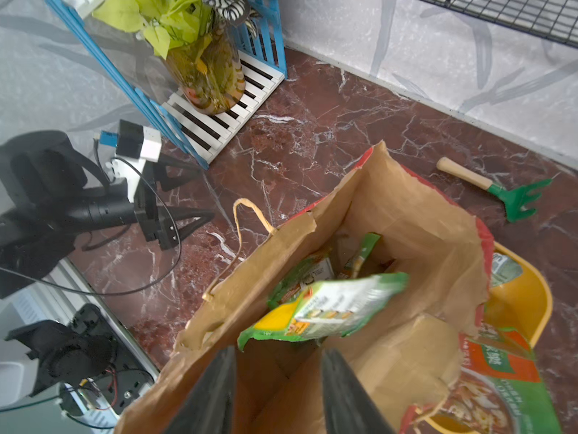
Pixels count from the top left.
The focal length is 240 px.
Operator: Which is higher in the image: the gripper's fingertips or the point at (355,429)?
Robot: The gripper's fingertips.
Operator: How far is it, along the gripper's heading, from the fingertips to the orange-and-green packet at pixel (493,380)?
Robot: About 130 mm.
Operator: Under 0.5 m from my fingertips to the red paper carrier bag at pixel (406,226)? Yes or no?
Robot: Yes.
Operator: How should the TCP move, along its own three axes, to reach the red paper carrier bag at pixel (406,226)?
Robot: Right: 138 mm, then down: 36 mm, then forward: 169 mm.
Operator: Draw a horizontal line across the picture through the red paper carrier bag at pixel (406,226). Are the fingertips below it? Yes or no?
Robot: Yes.
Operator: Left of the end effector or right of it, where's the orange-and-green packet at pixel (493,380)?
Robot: Right.
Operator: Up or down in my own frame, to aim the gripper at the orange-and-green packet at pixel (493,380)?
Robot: Down.
